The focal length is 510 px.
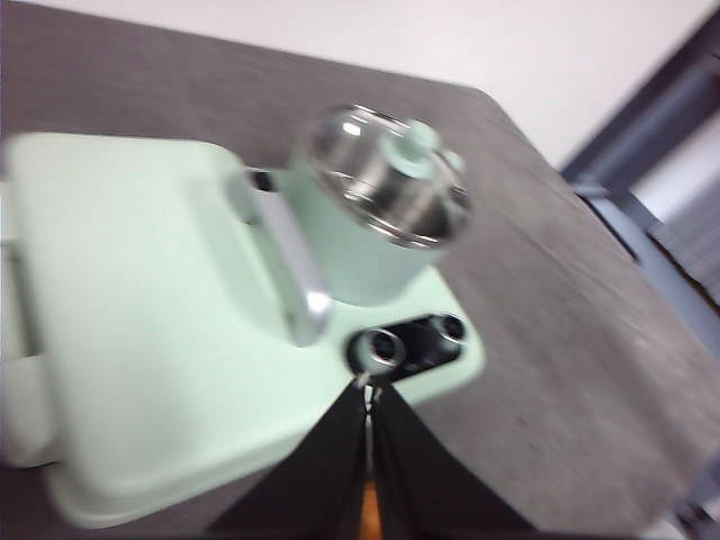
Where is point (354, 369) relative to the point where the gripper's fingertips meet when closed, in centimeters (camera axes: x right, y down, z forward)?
(-1.1, 4.6, 26.5)

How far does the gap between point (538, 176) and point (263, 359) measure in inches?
30.76

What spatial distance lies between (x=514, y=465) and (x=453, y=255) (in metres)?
0.268

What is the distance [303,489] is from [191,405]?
0.743 ft

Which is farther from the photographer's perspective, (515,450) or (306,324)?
(515,450)

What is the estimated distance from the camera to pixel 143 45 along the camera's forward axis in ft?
2.017

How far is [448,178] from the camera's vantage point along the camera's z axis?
0.452m

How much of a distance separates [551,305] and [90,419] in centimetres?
58.9

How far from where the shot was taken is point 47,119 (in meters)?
0.472

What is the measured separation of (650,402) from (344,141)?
1.747 feet

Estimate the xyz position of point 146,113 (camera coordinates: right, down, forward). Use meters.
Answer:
(-0.234, -0.166, 0.542)

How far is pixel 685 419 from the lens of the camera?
683 millimetres

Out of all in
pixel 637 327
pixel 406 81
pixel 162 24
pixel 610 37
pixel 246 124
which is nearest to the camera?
pixel 246 124

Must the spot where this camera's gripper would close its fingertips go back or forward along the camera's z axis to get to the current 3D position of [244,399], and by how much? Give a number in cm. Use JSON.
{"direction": "forward", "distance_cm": 17.5}

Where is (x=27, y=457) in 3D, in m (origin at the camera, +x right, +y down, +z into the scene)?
(-0.165, 0.090, 0.247)

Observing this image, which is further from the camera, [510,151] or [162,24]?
[510,151]

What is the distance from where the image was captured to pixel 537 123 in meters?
1.291

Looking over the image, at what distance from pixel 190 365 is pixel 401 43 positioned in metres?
0.758

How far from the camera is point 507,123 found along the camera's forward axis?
3.475 feet

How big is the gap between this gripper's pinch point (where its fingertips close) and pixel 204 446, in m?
0.185

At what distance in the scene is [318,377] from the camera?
333mm

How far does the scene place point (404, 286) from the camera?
43.6 cm

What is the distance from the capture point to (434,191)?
1.462 feet

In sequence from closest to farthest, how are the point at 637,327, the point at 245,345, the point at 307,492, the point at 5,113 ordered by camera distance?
the point at 307,492 → the point at 245,345 → the point at 5,113 → the point at 637,327

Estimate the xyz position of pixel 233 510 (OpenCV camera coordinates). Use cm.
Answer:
(-1.9, 3.4, 7.2)

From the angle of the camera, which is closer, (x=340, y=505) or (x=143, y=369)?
(x=340, y=505)

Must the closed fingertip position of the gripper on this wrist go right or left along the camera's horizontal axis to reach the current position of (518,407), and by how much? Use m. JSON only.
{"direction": "right", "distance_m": 0.156}
